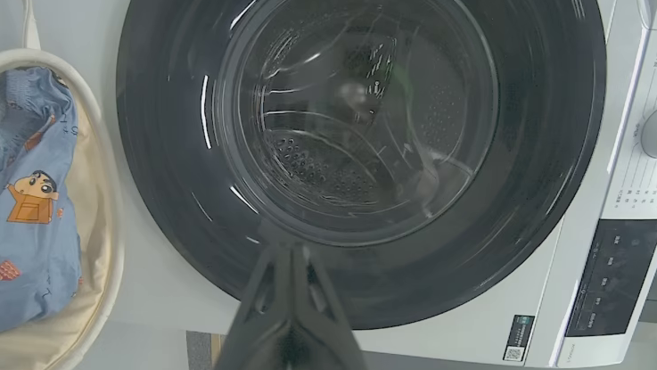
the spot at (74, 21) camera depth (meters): 0.506
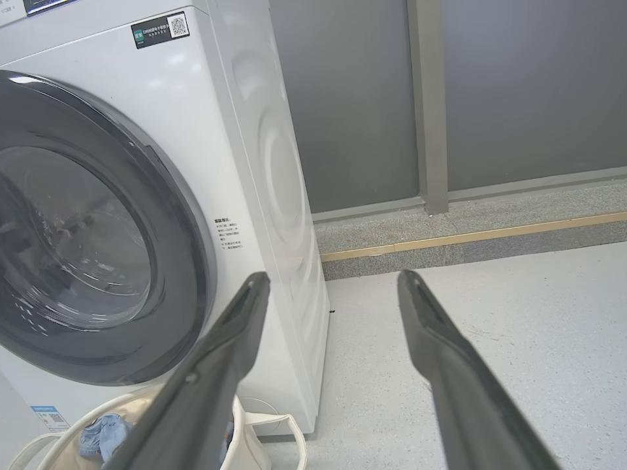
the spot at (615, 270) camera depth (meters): 0.977
